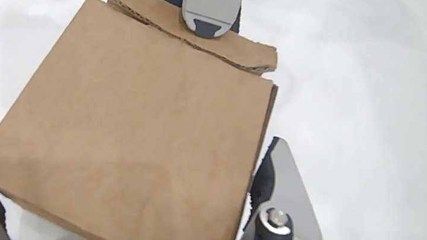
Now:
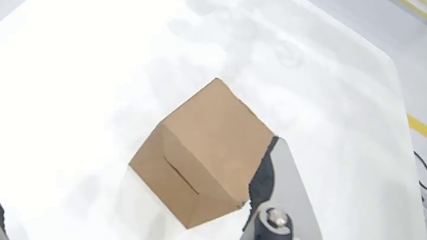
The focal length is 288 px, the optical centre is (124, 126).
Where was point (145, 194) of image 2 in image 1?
[53, 239]
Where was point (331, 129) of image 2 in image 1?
[341, 18]
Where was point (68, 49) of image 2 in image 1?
out of view
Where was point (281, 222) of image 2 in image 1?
on the gripper
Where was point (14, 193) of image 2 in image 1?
out of view
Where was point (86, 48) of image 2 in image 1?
out of view
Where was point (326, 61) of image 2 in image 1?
out of view
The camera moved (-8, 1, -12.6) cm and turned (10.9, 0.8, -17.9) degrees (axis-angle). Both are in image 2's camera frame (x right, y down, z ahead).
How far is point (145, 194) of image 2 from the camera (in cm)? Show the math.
In image 1: (53, 239)
Lens distortion: small
With the camera's turn undone = (53, 239) rotated by (-10.9, -0.8, 17.9) degrees = (-1, 276)
Disparity in x = -1 - 145 = -146 px
Pixels from centre = -1 - 124 = -125 px
Depth = (focal length · move right - pixels from centre · move ahead) / disparity = (288 · (-8) - (-125) · (-12.6)) / (-146) = (-2304 - 1575) / (-146) = -3879 / (-146) = 26.6 cm
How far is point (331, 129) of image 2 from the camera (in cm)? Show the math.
In image 1: (341, 18)
Lens distortion: too large to triangulate
Depth ≈ 38.9 cm
